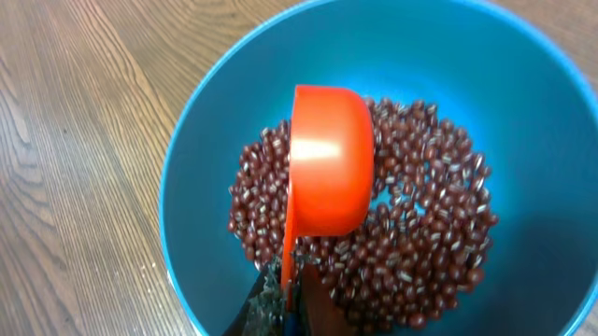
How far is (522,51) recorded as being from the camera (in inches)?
4.41

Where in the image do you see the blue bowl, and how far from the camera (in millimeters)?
[533, 111], 117 millimeters

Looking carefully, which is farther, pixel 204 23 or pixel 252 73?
pixel 204 23

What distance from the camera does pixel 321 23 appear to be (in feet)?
0.504

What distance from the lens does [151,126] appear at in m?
0.303

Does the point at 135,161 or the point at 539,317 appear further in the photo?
the point at 135,161

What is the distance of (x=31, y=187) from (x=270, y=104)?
1.050 feet

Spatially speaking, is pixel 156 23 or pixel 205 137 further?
pixel 156 23

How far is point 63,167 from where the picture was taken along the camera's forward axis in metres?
0.326

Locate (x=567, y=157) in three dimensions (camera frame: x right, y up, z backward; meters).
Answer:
(0.093, 0.003, -0.103)

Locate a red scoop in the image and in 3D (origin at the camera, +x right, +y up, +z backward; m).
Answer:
(326, 160), at (0.010, 0.002, -0.100)

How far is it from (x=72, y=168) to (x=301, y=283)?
34.3 centimetres

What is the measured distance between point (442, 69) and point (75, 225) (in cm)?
33.7

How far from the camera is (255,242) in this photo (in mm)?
161

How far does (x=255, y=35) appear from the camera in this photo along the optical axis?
0.152m

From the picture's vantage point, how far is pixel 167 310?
0.230m

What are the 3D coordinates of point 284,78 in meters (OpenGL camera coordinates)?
(-0.007, 0.051, -0.175)

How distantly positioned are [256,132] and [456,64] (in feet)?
0.369

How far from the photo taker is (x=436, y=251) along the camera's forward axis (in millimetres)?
139
